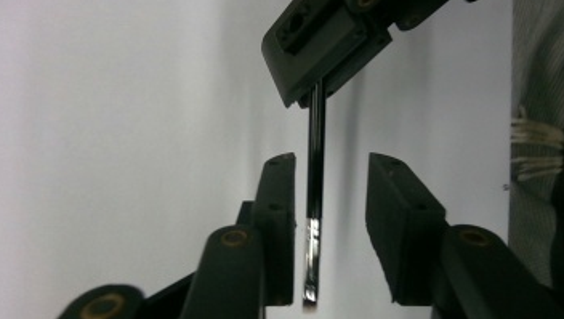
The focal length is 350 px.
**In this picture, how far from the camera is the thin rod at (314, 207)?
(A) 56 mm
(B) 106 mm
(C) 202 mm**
(B) 106 mm

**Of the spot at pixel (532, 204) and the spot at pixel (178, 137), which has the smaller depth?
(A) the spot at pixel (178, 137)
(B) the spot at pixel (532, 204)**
(A) the spot at pixel (178, 137)

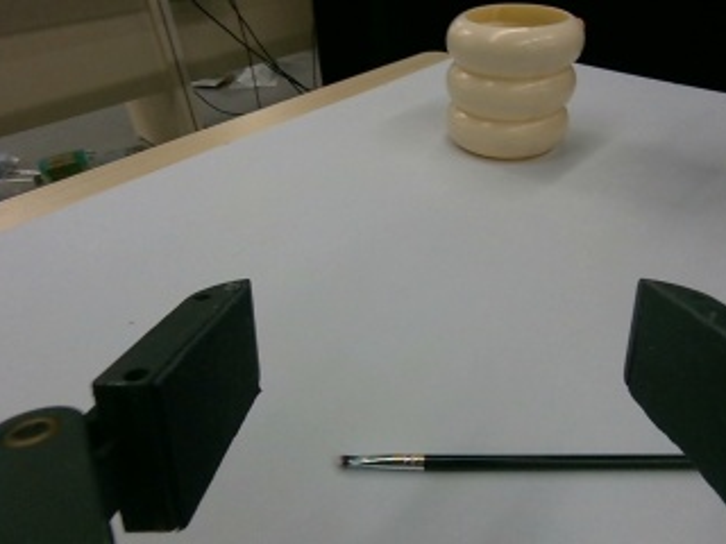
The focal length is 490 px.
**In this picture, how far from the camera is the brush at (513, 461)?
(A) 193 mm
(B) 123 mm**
(A) 193 mm

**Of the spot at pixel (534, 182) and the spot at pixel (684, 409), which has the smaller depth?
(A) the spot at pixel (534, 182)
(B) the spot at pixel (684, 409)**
(B) the spot at pixel (684, 409)

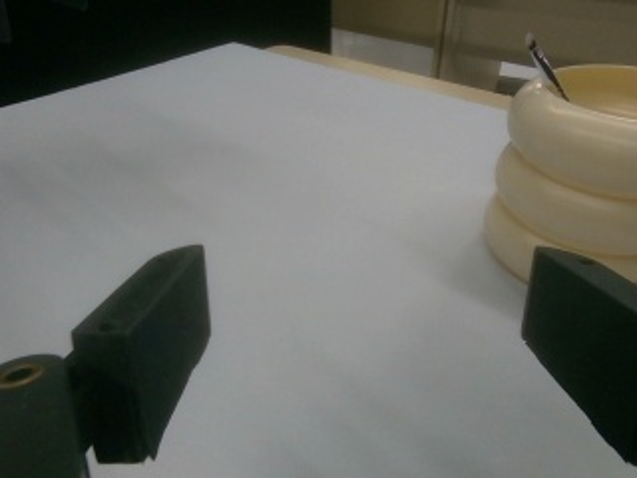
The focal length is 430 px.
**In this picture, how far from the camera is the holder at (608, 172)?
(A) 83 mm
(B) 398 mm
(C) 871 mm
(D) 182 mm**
(D) 182 mm

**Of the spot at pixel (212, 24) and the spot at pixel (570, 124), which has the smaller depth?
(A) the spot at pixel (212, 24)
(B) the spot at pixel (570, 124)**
(B) the spot at pixel (570, 124)

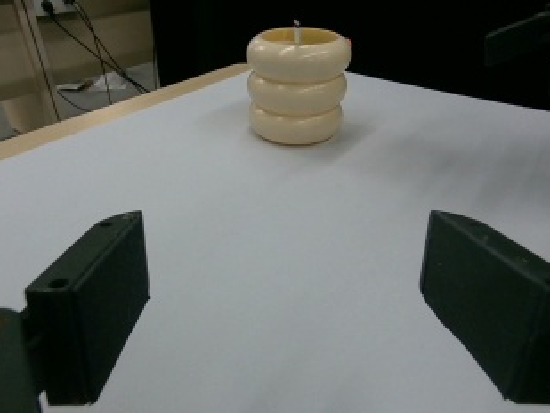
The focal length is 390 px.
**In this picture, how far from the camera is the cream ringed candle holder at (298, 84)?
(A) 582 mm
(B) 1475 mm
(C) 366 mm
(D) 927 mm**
(C) 366 mm

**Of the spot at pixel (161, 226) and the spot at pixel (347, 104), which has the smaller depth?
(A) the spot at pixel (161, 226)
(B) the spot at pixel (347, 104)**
(A) the spot at pixel (161, 226)

